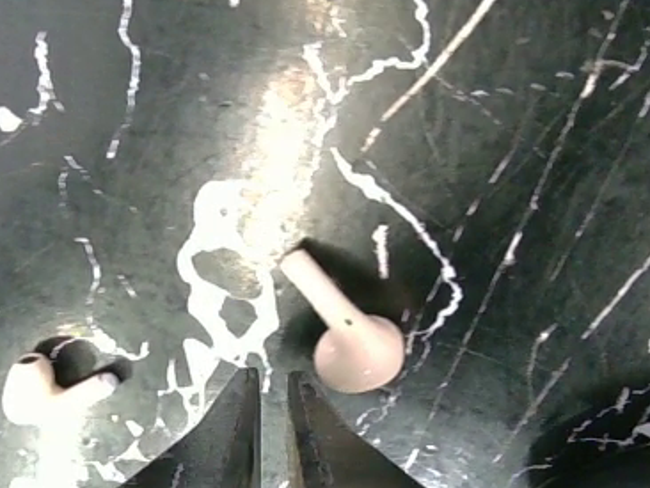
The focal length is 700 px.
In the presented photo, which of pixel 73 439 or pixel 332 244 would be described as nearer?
pixel 332 244

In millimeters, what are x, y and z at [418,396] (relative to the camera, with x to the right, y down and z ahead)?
(20, 33, 148)

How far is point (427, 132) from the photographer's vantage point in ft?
0.42

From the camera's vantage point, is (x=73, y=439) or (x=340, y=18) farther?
(x=73, y=439)

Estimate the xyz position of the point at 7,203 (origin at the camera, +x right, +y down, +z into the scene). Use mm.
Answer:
(-77, -10, 166)

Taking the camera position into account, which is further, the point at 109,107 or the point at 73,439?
the point at 73,439

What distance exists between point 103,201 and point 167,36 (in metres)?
0.04

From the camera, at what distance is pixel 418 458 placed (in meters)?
0.15

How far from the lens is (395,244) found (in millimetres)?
138

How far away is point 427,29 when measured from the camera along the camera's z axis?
0.12 meters

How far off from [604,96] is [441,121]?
26 mm

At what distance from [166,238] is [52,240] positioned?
0.03 meters

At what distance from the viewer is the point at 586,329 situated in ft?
0.43

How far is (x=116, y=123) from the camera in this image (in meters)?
0.15

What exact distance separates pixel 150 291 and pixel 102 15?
0.06m

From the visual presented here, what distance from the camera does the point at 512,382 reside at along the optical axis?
14.0 cm

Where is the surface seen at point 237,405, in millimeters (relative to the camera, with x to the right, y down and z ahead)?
(-18, 32, 136)

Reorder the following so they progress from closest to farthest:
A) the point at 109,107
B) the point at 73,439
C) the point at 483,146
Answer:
the point at 483,146 → the point at 109,107 → the point at 73,439

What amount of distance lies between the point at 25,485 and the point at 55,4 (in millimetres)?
142

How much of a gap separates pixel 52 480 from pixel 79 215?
0.09 meters

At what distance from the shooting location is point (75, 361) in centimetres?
17.7

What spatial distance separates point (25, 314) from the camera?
17.7 cm

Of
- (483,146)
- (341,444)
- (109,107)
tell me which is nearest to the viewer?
(341,444)
